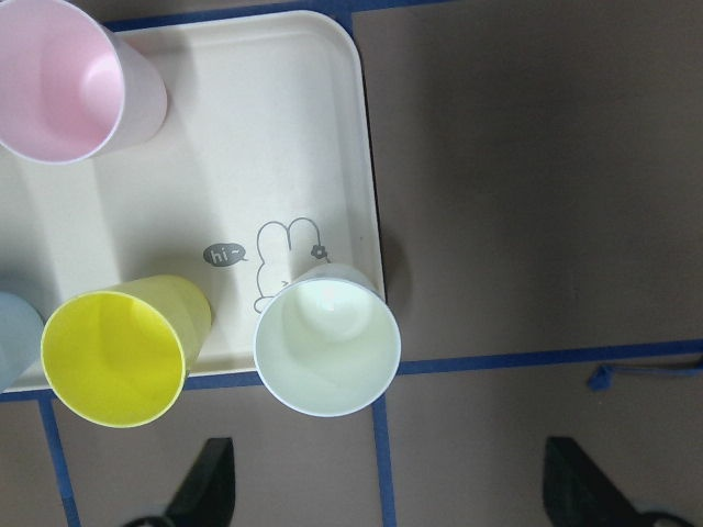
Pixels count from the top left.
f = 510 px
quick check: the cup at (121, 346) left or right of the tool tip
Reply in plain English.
The side of the gripper that the cup at (121, 346) is on is the left.
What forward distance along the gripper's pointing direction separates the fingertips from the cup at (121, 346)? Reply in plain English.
Ignoring sideways offset, the cup at (121, 346) is ahead of the fingertips along the approach axis by 157 mm.
